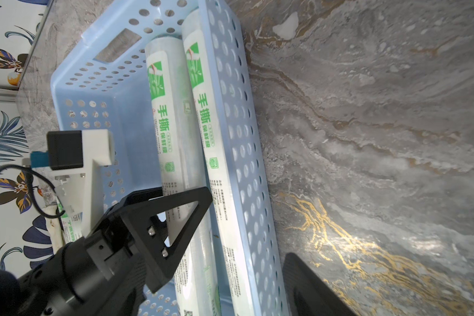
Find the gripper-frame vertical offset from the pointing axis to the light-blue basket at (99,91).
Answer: Up 5.0 centimeters
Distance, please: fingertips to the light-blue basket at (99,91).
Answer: Around 30.2 centimeters
